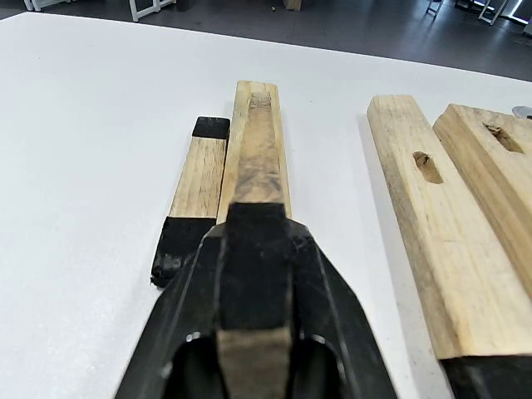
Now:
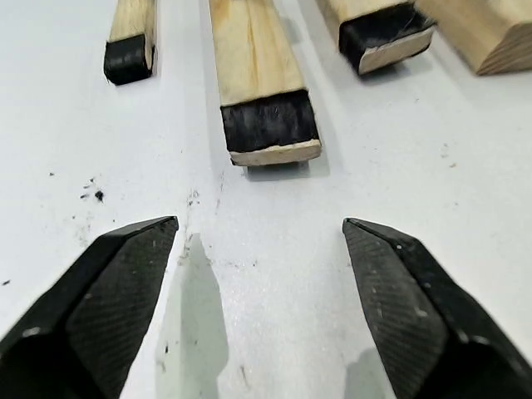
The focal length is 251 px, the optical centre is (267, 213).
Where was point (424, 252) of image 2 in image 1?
on the gripper
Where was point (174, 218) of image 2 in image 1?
out of view
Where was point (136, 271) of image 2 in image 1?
on the gripper
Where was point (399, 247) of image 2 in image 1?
on the gripper
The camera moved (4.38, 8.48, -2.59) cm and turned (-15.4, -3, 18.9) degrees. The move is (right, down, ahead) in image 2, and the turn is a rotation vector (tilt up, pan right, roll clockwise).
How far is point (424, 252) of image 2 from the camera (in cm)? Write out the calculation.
Same point in image 1: it moves with the camera, so can't triangulate
Estimated depth ≈ 6.6 cm
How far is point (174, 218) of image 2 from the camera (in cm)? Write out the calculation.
Same point in image 1: out of view, so can't triangulate
Estimated depth ≈ 9.1 cm
